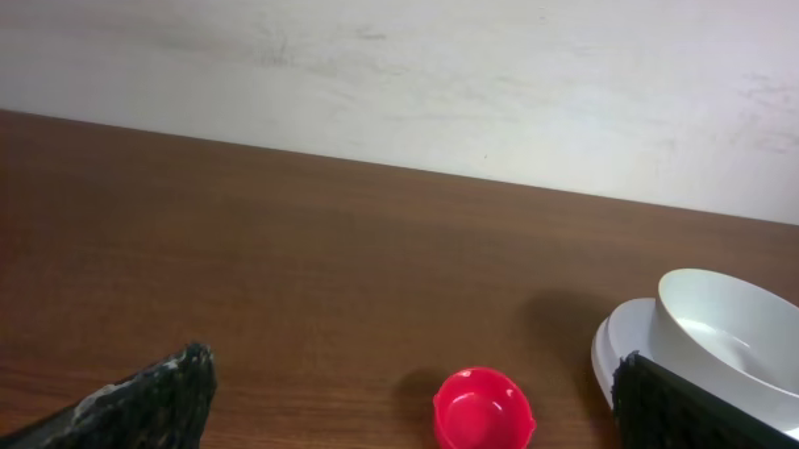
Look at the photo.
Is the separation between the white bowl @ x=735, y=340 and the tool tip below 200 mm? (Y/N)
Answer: N
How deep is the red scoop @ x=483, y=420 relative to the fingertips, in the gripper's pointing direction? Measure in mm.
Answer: 121 mm in the pointing direction.
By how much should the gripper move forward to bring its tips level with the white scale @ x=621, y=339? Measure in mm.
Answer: Something like 181 mm.
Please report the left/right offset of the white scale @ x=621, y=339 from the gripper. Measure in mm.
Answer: Something like 152 mm to the right.
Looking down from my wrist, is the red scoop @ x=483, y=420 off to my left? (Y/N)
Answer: N
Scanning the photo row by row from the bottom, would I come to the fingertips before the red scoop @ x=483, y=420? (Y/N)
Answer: N.
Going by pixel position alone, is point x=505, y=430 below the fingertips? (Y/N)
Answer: Y.
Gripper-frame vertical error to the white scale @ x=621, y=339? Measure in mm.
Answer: It's 148 mm down.
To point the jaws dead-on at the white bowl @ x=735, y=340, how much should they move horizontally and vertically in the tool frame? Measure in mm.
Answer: It's 242 mm to the right and 153 mm down.
